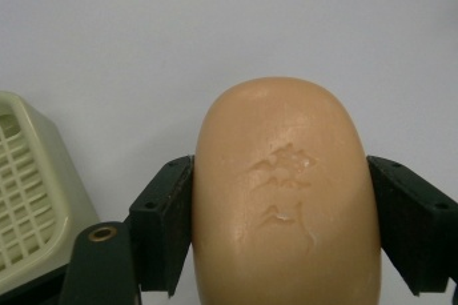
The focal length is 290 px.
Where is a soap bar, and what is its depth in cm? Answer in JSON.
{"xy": [286, 235], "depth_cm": 7.3}
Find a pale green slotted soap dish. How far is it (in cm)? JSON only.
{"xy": [31, 211], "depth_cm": 16.6}
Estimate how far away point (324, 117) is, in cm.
8.7
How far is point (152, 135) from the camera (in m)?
0.205
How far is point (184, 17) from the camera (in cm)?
25.6
